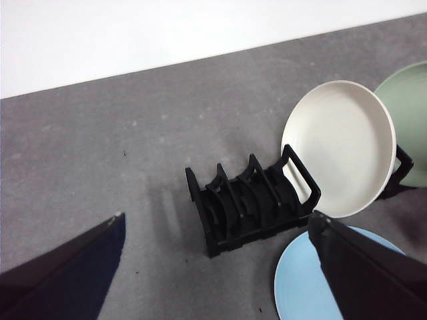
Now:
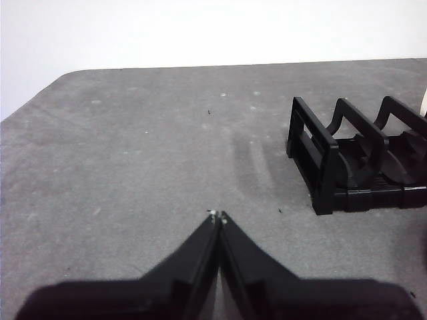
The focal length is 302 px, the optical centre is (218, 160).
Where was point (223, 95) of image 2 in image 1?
[134, 124]
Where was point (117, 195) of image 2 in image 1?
hidden
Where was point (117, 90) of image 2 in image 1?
[32, 132]
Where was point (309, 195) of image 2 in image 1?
[205, 240]
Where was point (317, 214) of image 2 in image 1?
[210, 257]
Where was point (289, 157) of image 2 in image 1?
[192, 200]
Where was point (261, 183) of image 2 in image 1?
[173, 235]
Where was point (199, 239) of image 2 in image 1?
on the gripper
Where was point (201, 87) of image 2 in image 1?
[113, 115]
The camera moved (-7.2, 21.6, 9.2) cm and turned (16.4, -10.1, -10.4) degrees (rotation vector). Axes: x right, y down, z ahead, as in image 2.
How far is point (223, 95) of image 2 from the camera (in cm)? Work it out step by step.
In image 1: (134, 124)
Lens distortion: small
With the camera's turn undone = (134, 124) rotated by (-16.4, 10.1, 10.4) degrees = (189, 201)
Disparity in y = 201 − 95 = 106 px
Pixels from centre = 201 − 160 = 41 px
Depth = (focal length × move down − pixels from centre × move ahead) / disparity = (302 × 21.6 − 41 × 9.2) / 106 = (6523.2 − 377.2) / 106 = 6146 / 106 = 58.0 cm
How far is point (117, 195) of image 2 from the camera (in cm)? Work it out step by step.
In image 1: hidden, so can't triangulate
Depth ≈ 33.0 cm
